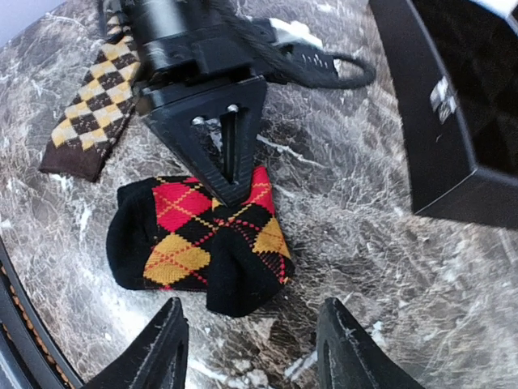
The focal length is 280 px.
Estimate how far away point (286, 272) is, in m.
0.153
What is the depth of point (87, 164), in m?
0.201
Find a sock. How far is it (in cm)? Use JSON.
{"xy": [251, 267], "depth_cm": 15.3}
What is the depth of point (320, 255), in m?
0.183
